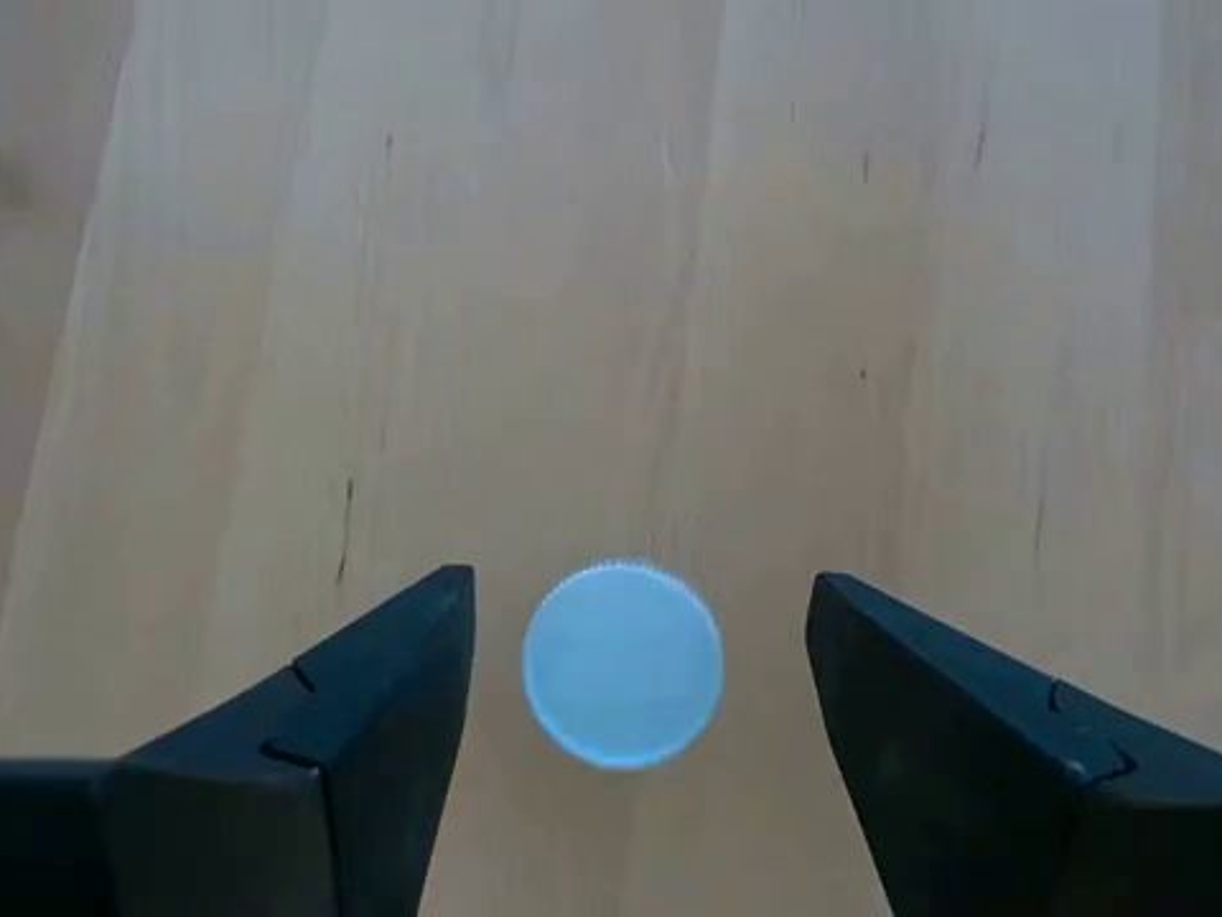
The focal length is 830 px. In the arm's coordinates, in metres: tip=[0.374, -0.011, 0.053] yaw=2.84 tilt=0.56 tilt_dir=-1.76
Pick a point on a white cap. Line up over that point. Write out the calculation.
White cap: at (622, 645)
Going straight down, the gripper lands at: (646, 610)
Error right in the image: about -0.004 m
Error up in the image: about -0.004 m
Image right, in the arm's axes = (cos(yaw), sin(yaw)) = (cos(2.84), sin(2.84)) = (-0.955, 0.297)
Image up, in the arm's axes = (-sin(yaw), cos(yaw)) = (-0.297, -0.955)
Move = error right * image right + error up * image up = -0.004 * (-0.955, 0.297) + (-0.004) * (-0.297, -0.955) = (0.005, 0.003) m
Target = tip + move = (0.374, -0.011) + (0.005, 0.003) = (0.379, -0.008) m
Length of the move = sqrt(0.005^2 + 0.003^2) = 0.006 m
Lined up already (within 0.02 m)? 0.006 < 0.02, so yes
